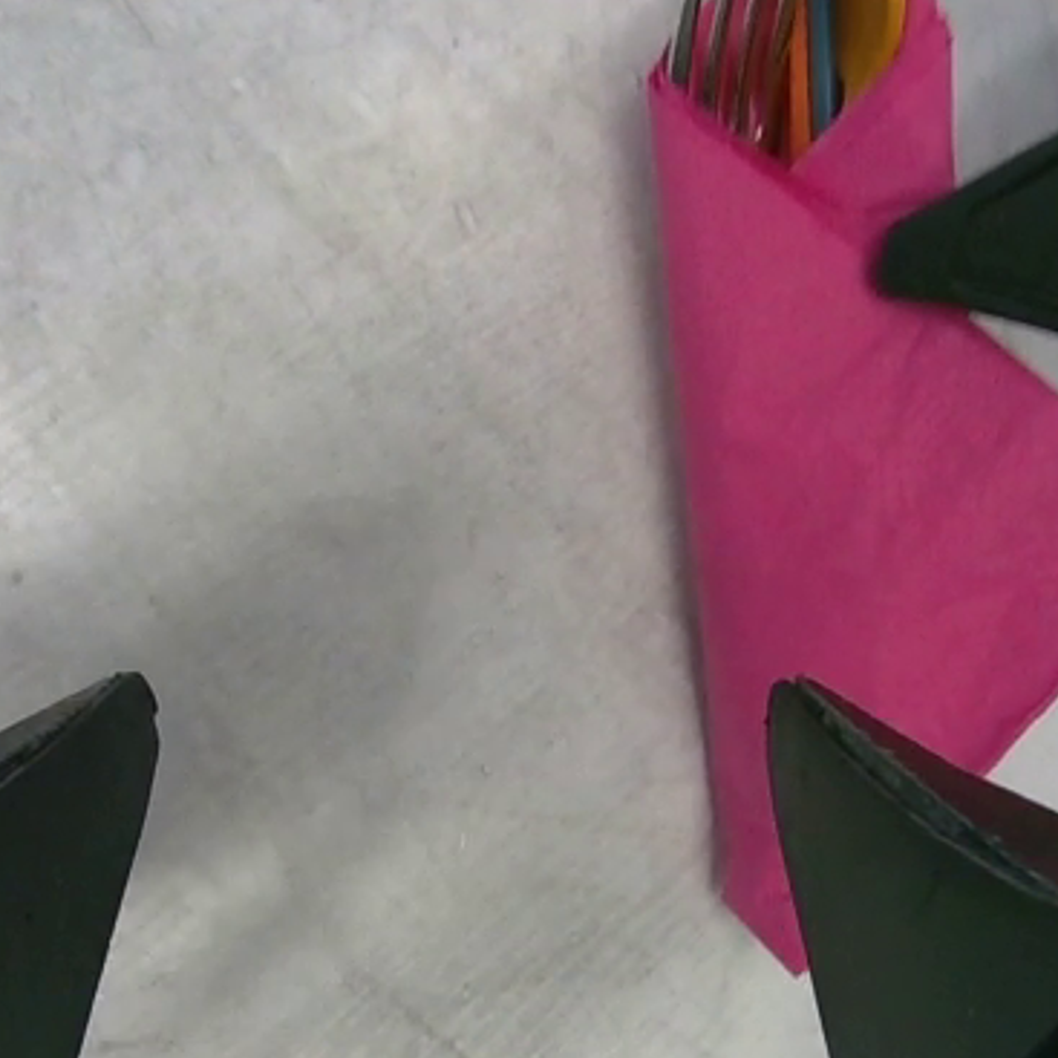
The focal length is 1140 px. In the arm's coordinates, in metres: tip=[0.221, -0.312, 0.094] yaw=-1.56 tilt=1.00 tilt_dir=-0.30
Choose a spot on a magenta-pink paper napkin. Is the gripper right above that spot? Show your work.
Magenta-pink paper napkin: pixel (921, 540)
Spot straight below the gripper: (308, 674)
Error right in the image ≈ 0.108 m
Error up in the image ≈ 0.027 m
Image right, in the arm's axes = (cos(yaw), sin(yaw)) = (cos(-1.56), sin(-1.56)) = (0.011, -1.000)
Image up, in the arm's axes = (-sin(yaw), cos(yaw)) = (1.000, 0.011)
Move = error right × image right + error up × image up = 0.108 × (0.011, -1.000) + 0.027 × (1.000, 0.011) = (0.028, -0.108) m
Target = tip + move = (0.221, -0.312) + (0.028, -0.108) = (0.249, -0.420) m
Length of the move = √(0.028² + (-0.108)²) = 0.112 m
Lined up (within 0.02 m)? 0.112 ≥ 0.02, so no
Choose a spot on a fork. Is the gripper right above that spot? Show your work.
Fork: pixel (716, 79)
Spot straight below the gripper: (308, 674)
Error right in the image ≈ 0.063 m
Error up in the image ≈ 0.111 m
Image right, in the arm's axes = (cos(yaw), sin(yaw)) = (cos(-1.56), sin(-1.56)) = (0.011, -1.000)
Image up, in the arm's axes = (-sin(yaw), cos(yaw)) = (1.000, 0.011)
Move = error right × image right + error up × image up = 0.063 × (0.011, -1.000) + 0.111 × (1.000, 0.011) = (0.112, -0.062) m
Target = tip + move = (0.221, -0.312) + (0.112, -0.062) = (0.333, -0.374) m
Length of the move = √(0.112² + (-0.062)²) = 0.128 m
Lined up (within 0.02 m)? 0.128 ≥ 0.02, so no
